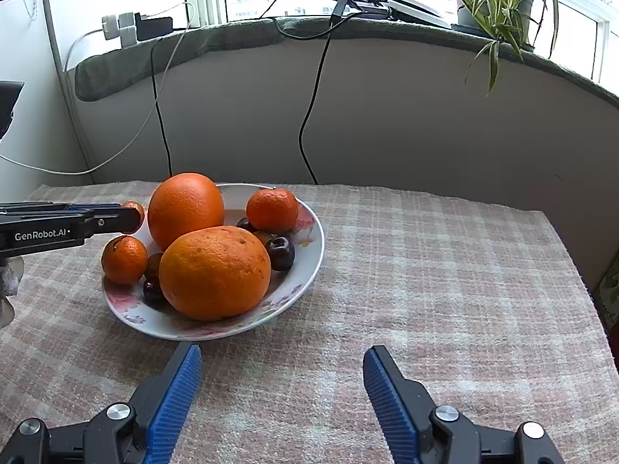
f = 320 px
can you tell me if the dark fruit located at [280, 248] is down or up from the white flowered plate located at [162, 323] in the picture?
up
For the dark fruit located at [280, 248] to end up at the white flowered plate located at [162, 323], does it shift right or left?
left
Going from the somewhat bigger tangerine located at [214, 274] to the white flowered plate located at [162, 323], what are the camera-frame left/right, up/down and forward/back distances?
left by 40 mm, down by 33 mm, forward by 20 mm
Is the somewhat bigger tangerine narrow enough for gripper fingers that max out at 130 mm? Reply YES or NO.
YES
